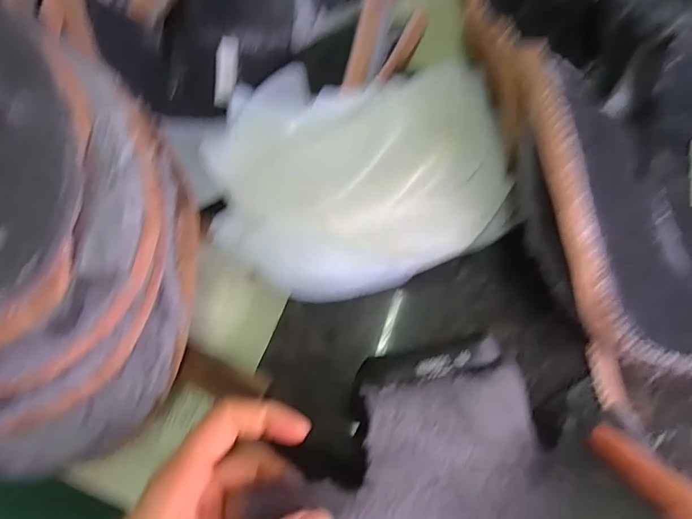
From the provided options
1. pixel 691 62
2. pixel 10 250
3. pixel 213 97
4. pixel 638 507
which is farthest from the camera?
pixel 213 97

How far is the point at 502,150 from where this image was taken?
306 millimetres

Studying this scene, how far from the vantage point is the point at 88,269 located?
0.223 meters

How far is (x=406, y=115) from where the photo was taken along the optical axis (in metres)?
0.321

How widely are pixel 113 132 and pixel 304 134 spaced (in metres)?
0.132

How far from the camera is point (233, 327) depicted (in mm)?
327

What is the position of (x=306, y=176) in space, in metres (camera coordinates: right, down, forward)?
(-0.027, -0.058, 0.315)

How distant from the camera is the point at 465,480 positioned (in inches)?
9.59

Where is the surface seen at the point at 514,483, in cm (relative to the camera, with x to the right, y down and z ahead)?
(9.3, 12.4, 25.0)

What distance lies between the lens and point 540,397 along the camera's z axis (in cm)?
29.0

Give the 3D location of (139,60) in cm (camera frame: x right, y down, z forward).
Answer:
(-15.7, -15.2, 34.5)

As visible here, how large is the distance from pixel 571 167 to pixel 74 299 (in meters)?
0.271

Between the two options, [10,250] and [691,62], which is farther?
[691,62]

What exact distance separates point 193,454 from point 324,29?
34.0 cm

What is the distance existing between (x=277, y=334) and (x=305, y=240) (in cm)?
6.8

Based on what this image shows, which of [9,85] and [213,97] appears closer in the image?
[9,85]

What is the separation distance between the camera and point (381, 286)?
291mm

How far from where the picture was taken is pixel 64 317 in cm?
21.5

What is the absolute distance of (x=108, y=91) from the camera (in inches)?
10.43

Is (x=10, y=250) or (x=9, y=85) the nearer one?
(x=10, y=250)

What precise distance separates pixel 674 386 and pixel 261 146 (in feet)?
1.060

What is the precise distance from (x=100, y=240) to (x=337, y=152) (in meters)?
0.162

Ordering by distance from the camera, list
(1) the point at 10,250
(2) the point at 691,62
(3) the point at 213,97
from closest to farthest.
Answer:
(1) the point at 10,250, (2) the point at 691,62, (3) the point at 213,97
